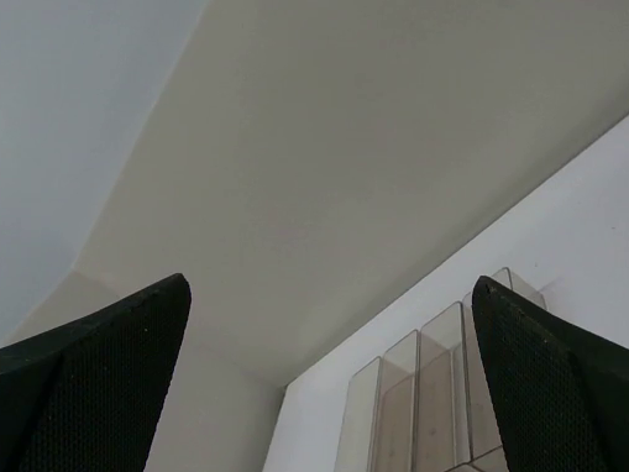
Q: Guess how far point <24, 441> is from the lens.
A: 7.9 cm
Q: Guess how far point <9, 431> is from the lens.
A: 7.6 cm
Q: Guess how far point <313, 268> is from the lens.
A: 94.9 cm
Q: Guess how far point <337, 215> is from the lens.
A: 86.1 cm
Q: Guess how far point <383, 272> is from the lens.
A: 92.6 cm
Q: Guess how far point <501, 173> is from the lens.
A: 75.6 cm
